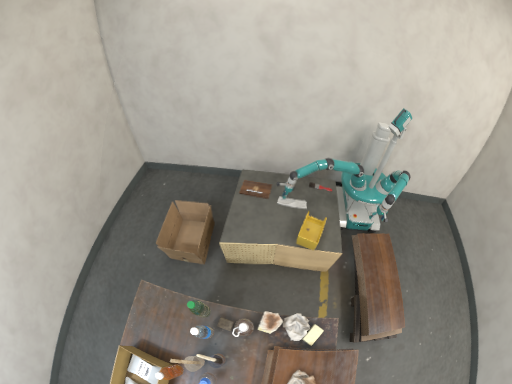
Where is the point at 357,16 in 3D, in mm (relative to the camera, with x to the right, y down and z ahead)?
(749, -1296, 917)

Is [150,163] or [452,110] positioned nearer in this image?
[452,110]

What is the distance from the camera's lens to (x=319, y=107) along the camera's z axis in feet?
5.25

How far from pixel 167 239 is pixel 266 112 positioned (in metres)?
1.50

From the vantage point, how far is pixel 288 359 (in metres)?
0.61

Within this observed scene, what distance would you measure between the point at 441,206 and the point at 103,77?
4707 millimetres

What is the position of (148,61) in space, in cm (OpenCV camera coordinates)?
(-104.0, -126.3, 143.3)

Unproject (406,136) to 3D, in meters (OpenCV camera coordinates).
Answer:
(1.533, -0.565, 1.562)

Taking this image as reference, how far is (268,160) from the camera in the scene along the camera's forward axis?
86.04 inches

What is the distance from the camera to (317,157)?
6.650 ft

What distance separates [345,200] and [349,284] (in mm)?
862

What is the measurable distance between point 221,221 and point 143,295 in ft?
4.14

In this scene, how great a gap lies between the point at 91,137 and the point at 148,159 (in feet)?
3.31

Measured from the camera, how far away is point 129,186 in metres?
2.26

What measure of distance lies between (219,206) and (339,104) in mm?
1604

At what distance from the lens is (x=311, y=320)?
0.75 m

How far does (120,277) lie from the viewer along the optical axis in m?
1.57

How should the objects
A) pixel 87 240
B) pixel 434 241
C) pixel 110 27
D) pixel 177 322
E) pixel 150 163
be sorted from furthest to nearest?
pixel 150 163 > pixel 434 241 > pixel 87 240 > pixel 110 27 > pixel 177 322

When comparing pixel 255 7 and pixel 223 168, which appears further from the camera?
pixel 223 168

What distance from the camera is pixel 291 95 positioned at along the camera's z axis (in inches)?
61.76

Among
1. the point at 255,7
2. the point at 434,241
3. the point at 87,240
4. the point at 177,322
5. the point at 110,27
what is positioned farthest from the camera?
the point at 434,241

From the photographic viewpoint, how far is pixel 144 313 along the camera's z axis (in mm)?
753

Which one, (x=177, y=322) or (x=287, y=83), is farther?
(x=287, y=83)
